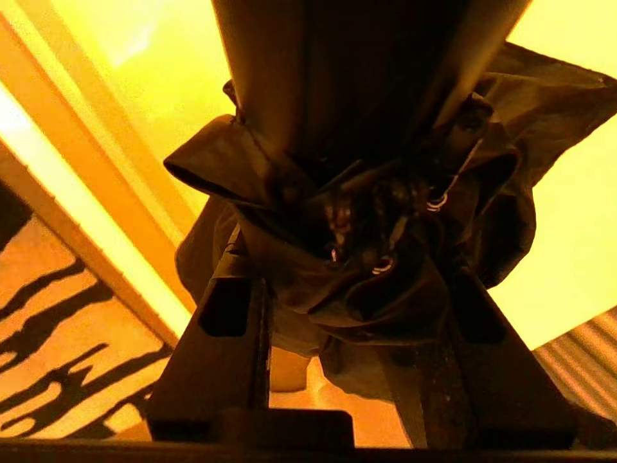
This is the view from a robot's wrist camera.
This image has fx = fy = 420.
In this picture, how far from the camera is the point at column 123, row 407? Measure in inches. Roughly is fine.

33 inches

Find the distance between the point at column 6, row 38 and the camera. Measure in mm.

268 millimetres

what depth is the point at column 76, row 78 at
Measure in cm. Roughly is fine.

31 centimetres

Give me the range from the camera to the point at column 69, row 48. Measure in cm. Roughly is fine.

30 centimetres

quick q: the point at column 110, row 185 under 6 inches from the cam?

no

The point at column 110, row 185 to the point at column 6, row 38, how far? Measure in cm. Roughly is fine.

11 centimetres

